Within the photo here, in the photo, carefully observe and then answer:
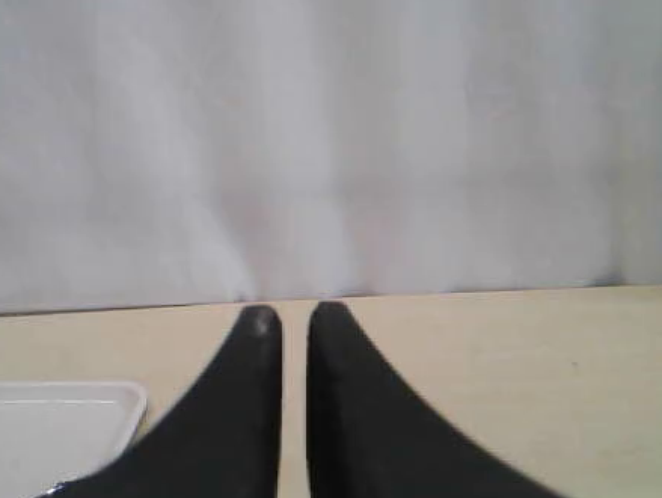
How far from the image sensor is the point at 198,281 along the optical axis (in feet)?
2.39

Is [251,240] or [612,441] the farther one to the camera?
[251,240]

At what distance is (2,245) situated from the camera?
0.71 m

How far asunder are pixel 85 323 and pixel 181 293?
0.314ft

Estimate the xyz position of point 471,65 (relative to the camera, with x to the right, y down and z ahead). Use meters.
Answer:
(0.123, -0.161, 0.654)

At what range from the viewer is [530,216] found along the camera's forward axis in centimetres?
71.5

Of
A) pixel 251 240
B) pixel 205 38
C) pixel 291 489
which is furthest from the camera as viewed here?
pixel 251 240

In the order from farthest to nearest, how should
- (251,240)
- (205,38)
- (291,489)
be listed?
(251,240)
(205,38)
(291,489)

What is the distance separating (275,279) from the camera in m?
0.73

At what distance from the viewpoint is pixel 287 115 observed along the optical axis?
2.178 ft

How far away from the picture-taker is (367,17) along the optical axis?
2.074ft

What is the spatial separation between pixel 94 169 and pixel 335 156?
0.23m

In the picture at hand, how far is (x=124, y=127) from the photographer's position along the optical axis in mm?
662

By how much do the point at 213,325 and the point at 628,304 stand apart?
0.38 metres

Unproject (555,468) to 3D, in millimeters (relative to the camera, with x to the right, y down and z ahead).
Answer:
(141, 138, 502)

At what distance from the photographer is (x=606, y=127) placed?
0.68 meters

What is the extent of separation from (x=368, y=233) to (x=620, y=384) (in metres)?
0.25

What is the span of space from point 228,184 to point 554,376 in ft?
1.05

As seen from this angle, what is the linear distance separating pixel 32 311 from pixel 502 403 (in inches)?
17.95

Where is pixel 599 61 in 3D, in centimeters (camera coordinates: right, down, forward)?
(23.1, -16.3, 65.9)

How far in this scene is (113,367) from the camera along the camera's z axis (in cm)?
63.1

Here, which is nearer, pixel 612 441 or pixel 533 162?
pixel 612 441
